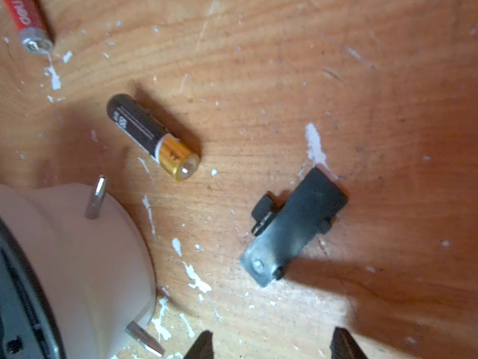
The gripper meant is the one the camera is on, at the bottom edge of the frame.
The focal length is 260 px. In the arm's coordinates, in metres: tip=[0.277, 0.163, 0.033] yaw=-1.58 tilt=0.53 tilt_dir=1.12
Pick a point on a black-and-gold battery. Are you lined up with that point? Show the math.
Black-and-gold battery: pixel (153, 138)
Going straight down, the gripper lands at: (298, 311)
Gap right in the picture ≈ -0.063 m
Gap up in the picture ≈ 0.068 m
Picture right, in the arm's axes = (cos(yaw), sin(yaw)) = (cos(-1.58), sin(-1.58)) = (-0.009, -1.000)
Picture up, in the arm's axes = (-sin(yaw), cos(yaw)) = (1.000, -0.009)
Move = gap right × picture right + gap up × picture up = -0.063 × (-0.009, -1.000) + 0.068 × (1.000, -0.009) = (0.069, 0.062) m
Goal = tip + move = (0.277, 0.163) + (0.069, 0.062) = (0.346, 0.225) m
Distance to move = √(0.069² + 0.062²) = 0.093 m
Lined up (within 0.02 m)? 0.093 ≥ 0.02, so no
